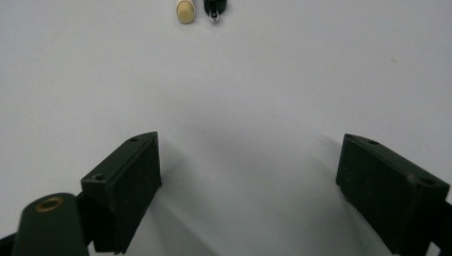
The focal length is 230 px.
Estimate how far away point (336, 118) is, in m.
0.119
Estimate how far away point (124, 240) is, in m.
0.062
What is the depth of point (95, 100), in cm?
12.4
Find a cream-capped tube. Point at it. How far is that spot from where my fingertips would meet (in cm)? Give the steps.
Where the fingertips would meet: pixel (244, 141), depth ≈ 11.2 cm
Cream-capped tube: pixel (183, 11), depth ≈ 14.5 cm
Ahead = object depth - fingertip depth = 14.5 - 11.2 = 3.3 cm
Right of the fingertips ≈ -3.5 cm
Down from the fingertips ≈ -8.0 cm
Total distance = sqrt(ahead^2 + right^2 + down^2) = sqrt(3.3^2 + (-3.5)^2 + (-8.0)^2) = 9.3 cm
